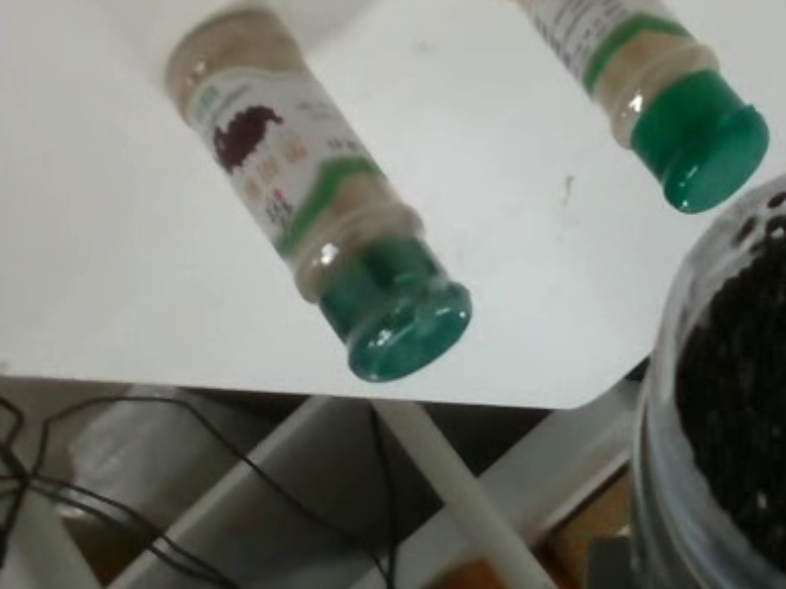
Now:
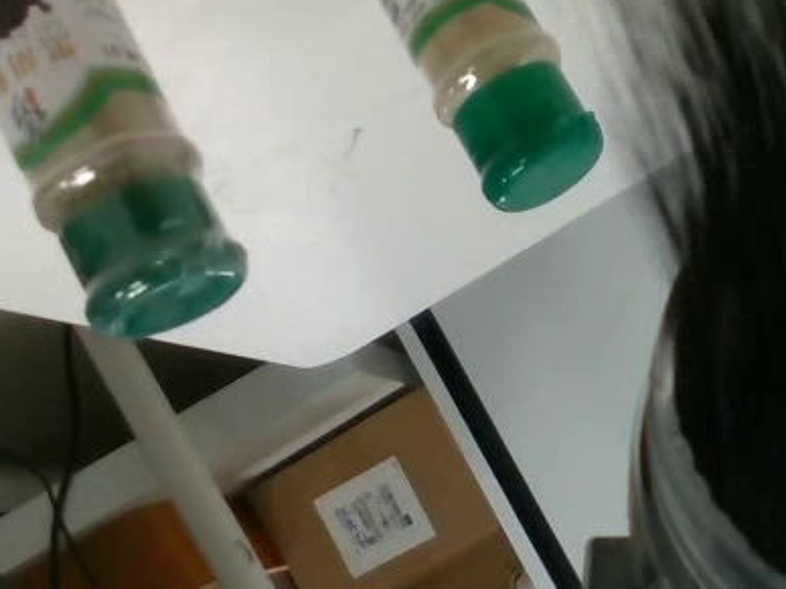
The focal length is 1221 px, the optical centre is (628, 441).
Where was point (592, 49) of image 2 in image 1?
[773, 54]
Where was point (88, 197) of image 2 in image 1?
[335, 269]
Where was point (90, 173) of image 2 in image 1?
[333, 248]
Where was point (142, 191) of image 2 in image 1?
[377, 255]
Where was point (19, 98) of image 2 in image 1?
[270, 199]
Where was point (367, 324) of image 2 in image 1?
[618, 354]
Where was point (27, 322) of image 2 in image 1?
[340, 417]
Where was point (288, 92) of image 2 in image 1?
[501, 155]
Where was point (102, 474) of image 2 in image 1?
[421, 543]
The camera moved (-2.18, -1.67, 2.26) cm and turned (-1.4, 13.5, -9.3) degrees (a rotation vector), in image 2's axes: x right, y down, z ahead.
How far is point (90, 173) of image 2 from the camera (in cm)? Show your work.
In image 1: (333, 248)
Lens distortion: small
Without the rotation = (333, 248) rotated by (1.4, -13.5, 9.3) degrees = (45, 125)
Shift in y = 125 - 173 = -48 px
Pixels from centre = 125 - 441 = -316 px
Depth = (focal length * move down - pixels from centre * move ahead) / shift = (1221 * (-1.67) - (-316) * 2.26) / (-48) = (-2039.07 - (-714.16)) / (-48) = -1324.91 / (-48) = 27.6 cm
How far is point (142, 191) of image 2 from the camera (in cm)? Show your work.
In image 1: (377, 255)
Lens distortion: small
Without the rotation = (377, 255) rotated by (1.4, -13.5, 9.3) degrees = (95, 142)
Shift in y = 142 - 191 = -49 px
Pixels from centre = 142 - 441 = -299 px
Depth = (focal length * move down - pixels from centre * move ahead) / shift = (1221 * (-1.67) - (-299) * 2.26) / (-49) = (-2039.07 - (-675.74)) / (-49) = -1363.33 / (-49) = 27.8 cm
